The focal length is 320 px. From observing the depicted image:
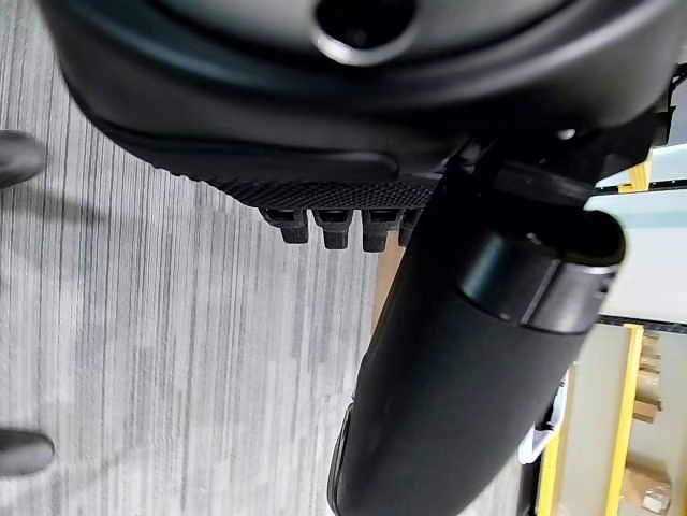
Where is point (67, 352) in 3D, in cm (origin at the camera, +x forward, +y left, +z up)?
(51.4, 46.8, -12.5)

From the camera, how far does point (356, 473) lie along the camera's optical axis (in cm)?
7.8

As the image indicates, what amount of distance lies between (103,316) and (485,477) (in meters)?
0.661

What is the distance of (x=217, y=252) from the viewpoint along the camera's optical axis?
2.213 ft

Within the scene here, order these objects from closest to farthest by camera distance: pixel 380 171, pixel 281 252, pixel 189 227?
pixel 380 171 → pixel 189 227 → pixel 281 252

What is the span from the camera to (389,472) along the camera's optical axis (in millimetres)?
73

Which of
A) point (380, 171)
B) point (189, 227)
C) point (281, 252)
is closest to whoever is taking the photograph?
point (380, 171)

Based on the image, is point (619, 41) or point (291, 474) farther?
point (291, 474)

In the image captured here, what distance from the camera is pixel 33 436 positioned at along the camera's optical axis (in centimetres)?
49.0

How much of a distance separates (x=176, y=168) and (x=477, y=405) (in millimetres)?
75

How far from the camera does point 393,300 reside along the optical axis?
0.224ft

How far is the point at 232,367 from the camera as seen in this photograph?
0.718 m

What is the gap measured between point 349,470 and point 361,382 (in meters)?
0.023

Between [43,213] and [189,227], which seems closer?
[43,213]

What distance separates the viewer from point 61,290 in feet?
1.654

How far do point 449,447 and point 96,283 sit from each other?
2.139 ft

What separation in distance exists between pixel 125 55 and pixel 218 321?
70.6cm

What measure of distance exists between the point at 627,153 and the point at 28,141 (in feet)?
2.235

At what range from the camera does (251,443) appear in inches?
30.29

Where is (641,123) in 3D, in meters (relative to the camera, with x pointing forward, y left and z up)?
(0.085, -0.073, 0.039)

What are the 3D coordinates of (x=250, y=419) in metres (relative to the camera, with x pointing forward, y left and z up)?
(0.764, 0.260, -0.343)

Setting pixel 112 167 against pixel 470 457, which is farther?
pixel 112 167

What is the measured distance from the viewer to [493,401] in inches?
2.42
